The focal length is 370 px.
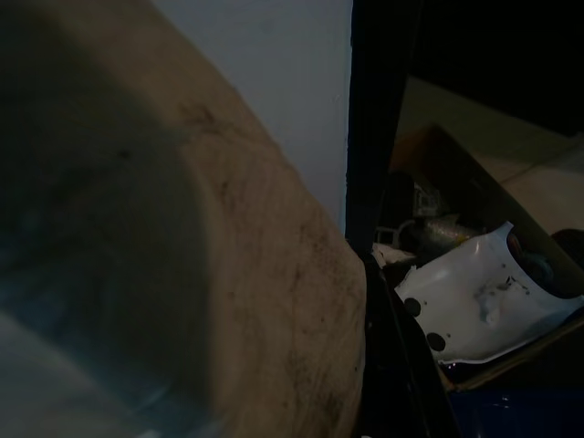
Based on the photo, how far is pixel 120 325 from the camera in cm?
6.0

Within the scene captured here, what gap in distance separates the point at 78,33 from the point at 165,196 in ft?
0.113

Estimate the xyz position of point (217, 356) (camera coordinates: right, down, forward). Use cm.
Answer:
(-1.4, 2.5, 6.6)

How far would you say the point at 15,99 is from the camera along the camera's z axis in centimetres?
6.2

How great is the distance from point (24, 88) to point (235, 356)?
59 mm

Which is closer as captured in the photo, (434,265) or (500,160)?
(434,265)

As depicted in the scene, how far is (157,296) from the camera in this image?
6.4 cm

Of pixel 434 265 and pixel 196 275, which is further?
pixel 434 265

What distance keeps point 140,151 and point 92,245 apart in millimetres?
19

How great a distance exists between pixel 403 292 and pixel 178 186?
2.048 feet

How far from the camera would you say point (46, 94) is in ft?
0.208

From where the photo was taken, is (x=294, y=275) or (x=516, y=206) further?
(x=516, y=206)

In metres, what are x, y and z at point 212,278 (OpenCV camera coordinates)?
(-0.016, 0.011, 0.069)

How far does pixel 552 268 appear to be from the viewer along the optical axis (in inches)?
26.05

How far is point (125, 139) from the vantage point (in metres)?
0.067

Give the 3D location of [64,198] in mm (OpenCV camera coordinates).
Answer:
(-39, -3, 61)

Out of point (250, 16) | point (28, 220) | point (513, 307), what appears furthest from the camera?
point (513, 307)

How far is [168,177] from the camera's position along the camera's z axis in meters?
0.069

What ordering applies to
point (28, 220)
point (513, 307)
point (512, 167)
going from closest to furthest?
point (28, 220)
point (513, 307)
point (512, 167)

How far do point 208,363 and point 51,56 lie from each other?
0.201 ft

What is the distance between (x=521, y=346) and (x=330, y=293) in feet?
2.179

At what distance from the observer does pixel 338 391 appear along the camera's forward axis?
2.59 inches

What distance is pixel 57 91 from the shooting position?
0.210ft
